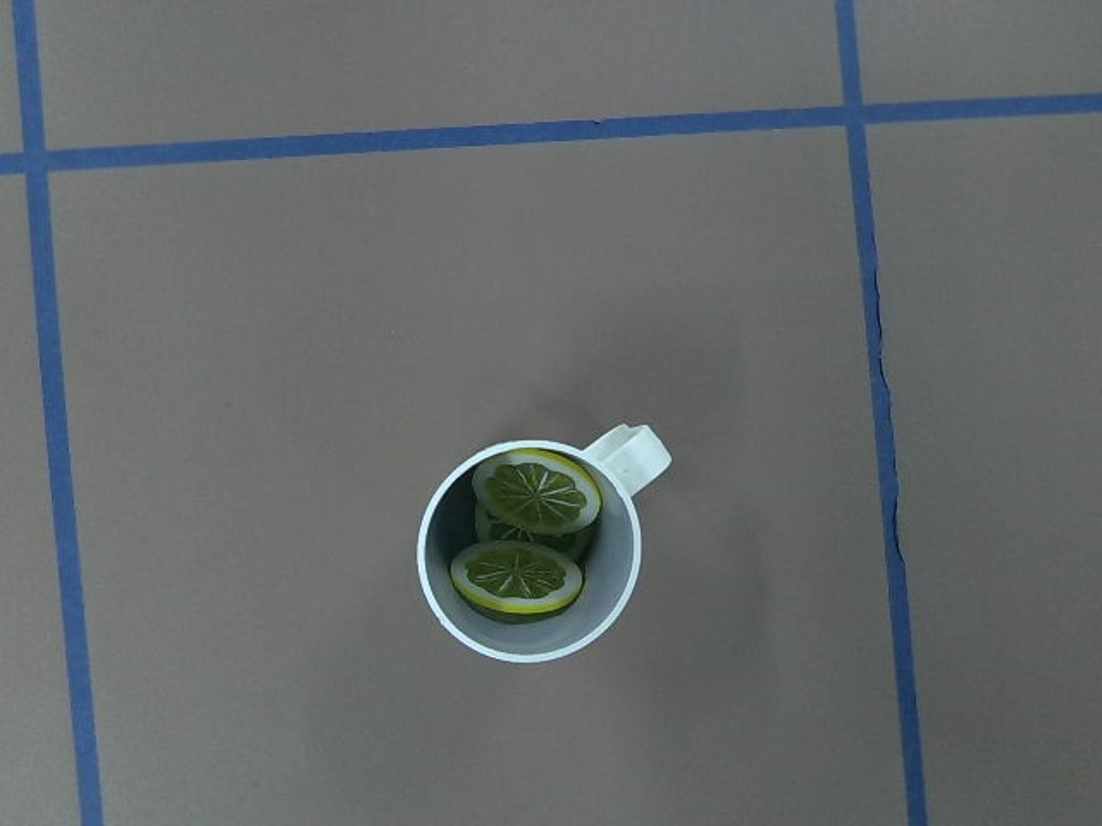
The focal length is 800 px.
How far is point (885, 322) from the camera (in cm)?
40.7
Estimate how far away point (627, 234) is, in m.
0.396
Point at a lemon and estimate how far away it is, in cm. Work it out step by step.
Pixel: (534, 489)
Endpoints: (476, 492), (598, 492)
Span in pixels = 598 - 476 = 122 px
True span ~ 5.7 cm
Depth = focal length * true span / span in pixels = 800 * 5.7 / 122 = 37.4 cm
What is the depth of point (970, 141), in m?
0.412
